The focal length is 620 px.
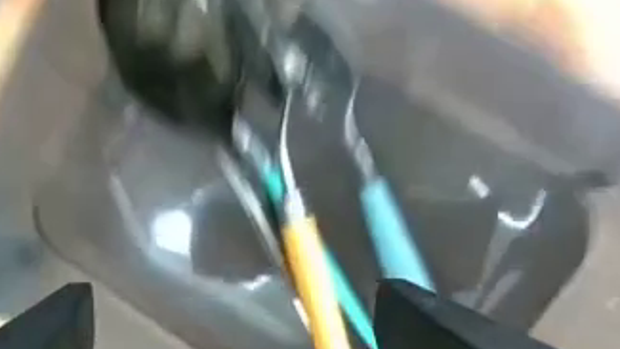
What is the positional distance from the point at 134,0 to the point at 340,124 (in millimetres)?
78

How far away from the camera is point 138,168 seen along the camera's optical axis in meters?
0.229

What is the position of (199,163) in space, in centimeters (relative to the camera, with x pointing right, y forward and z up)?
(-4.1, 22.7, 0.4)

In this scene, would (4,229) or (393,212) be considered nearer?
(393,212)

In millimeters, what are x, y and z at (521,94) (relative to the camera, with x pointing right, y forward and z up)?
(66, 217, 25)

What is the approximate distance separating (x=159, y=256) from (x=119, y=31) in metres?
0.088

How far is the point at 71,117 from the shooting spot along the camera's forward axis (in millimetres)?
230

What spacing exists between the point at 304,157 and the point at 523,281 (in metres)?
0.082

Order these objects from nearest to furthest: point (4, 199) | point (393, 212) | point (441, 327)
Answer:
point (441, 327), point (393, 212), point (4, 199)

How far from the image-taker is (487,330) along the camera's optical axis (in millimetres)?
89

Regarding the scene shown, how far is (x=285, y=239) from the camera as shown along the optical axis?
192 millimetres

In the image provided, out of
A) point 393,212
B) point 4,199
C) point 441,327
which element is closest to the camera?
point 441,327

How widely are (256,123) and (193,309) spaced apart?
7.6cm

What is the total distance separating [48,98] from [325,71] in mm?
107

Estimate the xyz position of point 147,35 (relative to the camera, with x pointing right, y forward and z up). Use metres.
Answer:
(-0.049, 0.183, 0.042)

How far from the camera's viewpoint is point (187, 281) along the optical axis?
0.228 metres

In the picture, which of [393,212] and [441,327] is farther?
[393,212]

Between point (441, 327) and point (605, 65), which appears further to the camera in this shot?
point (605, 65)

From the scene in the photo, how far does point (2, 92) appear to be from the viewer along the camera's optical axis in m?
0.233

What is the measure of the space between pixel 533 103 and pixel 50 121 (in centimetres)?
17.1

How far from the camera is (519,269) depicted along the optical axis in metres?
0.217

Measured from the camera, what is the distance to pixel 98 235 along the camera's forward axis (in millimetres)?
231

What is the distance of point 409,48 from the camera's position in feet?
0.721
